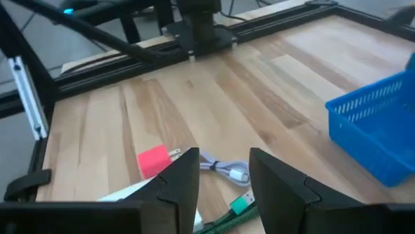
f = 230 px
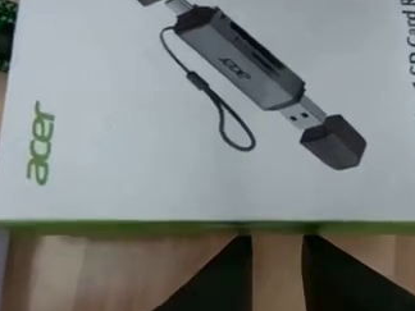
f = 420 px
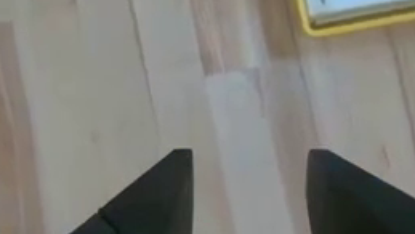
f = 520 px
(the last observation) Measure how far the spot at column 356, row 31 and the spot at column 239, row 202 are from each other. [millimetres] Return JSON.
{"estimate_mm": 169}
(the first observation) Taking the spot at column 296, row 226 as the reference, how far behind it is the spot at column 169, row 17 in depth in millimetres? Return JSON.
{"estimate_mm": 866}
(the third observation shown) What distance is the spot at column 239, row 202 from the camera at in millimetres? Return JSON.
{"estimate_mm": 410}
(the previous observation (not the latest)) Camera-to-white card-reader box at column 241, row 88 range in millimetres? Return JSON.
{"estimate_mm": 101}
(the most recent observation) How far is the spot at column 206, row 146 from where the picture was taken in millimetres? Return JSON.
{"estimate_mm": 410}
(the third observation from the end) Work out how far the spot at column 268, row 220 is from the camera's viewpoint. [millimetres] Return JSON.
{"estimate_mm": 84}
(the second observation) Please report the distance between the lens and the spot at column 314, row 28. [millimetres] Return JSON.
{"estimate_mm": 104}
